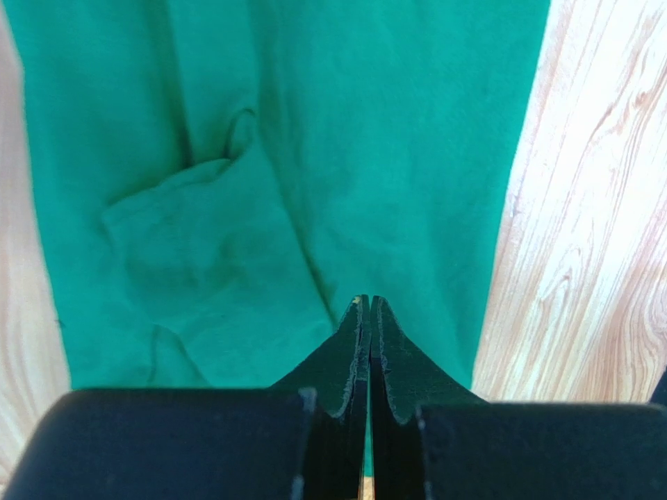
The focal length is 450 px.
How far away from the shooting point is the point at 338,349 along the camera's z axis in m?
0.099

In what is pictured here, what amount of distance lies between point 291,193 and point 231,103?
0.137 feet

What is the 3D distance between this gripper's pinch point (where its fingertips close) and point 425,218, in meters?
0.068

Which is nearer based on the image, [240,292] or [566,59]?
[566,59]

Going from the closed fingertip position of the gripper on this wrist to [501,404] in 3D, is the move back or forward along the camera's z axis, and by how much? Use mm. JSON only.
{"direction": "back", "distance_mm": 116}

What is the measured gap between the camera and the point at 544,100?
180 millimetres

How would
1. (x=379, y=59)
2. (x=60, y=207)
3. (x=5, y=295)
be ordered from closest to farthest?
(x=379, y=59), (x=60, y=207), (x=5, y=295)

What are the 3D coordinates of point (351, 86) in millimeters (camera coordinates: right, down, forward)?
(7, -64, 176)

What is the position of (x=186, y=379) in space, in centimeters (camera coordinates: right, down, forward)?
(-7.1, 6.3, 22.7)

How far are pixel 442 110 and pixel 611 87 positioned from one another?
7.2cm

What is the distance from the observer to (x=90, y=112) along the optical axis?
0.584ft

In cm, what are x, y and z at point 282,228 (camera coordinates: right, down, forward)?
(-2.1, -0.9, 19.6)

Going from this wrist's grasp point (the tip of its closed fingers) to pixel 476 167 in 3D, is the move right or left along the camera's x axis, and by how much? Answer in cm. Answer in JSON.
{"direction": "right", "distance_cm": 4.9}

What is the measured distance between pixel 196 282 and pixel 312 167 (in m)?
0.073

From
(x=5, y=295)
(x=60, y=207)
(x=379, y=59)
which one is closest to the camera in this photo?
(x=379, y=59)

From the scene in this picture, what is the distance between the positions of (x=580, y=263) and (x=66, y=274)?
0.237m

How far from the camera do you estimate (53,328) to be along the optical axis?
22.7 centimetres

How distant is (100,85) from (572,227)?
0.208 metres

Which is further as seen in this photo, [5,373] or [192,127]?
[5,373]

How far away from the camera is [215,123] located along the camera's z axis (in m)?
0.181

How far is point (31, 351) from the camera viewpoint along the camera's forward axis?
0.762 ft

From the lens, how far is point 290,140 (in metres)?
0.185

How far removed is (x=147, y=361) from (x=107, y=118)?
0.112 m

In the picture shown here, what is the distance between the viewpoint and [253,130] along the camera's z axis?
0.181 meters

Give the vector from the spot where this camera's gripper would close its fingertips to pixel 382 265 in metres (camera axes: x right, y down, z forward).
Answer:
(0.010, -0.013, 0.056)

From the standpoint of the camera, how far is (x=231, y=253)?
7.89 inches

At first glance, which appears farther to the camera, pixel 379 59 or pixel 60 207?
pixel 60 207
